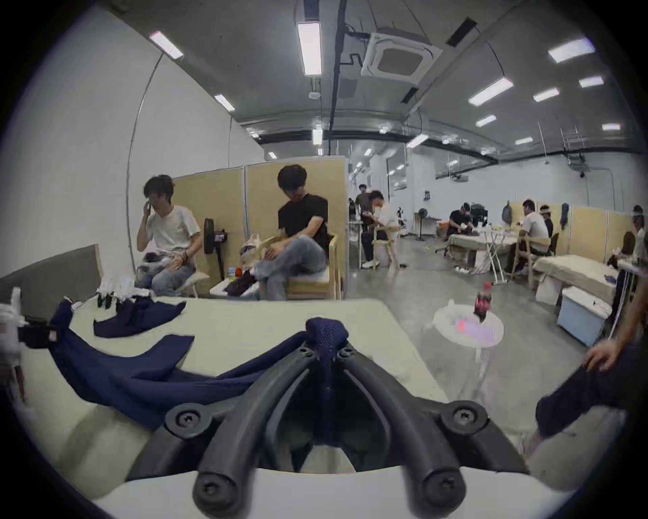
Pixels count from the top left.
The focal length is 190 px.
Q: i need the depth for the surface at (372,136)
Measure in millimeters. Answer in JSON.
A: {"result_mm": 5635}
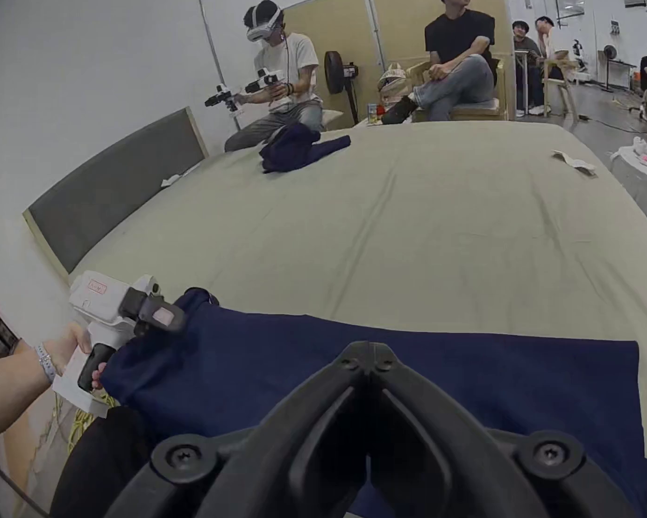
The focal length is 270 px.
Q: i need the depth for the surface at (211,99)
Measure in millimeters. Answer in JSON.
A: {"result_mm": 1209}
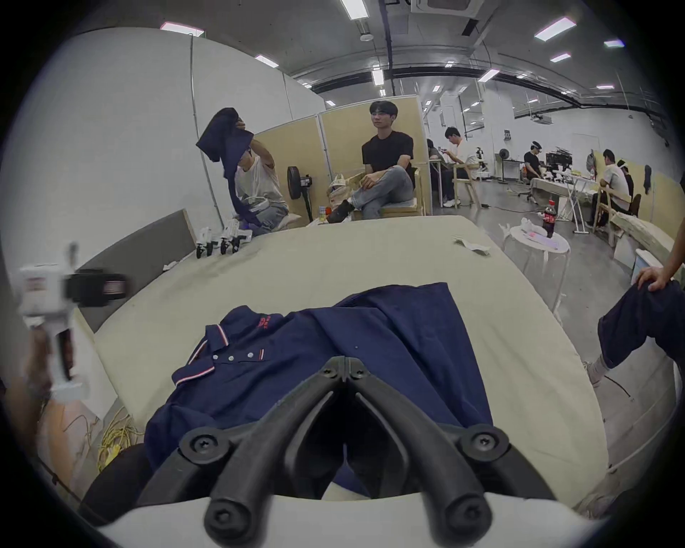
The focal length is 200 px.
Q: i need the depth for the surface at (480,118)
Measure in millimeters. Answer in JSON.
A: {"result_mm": 4452}
